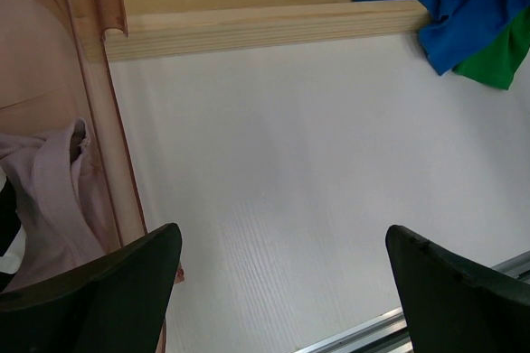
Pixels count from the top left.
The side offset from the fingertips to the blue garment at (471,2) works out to 21.9 centimeters to the right.
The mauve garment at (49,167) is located 20.3 centimeters from the end effector's fingertips.
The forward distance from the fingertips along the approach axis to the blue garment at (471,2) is 36.5 centimeters.
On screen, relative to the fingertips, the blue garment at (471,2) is higher.
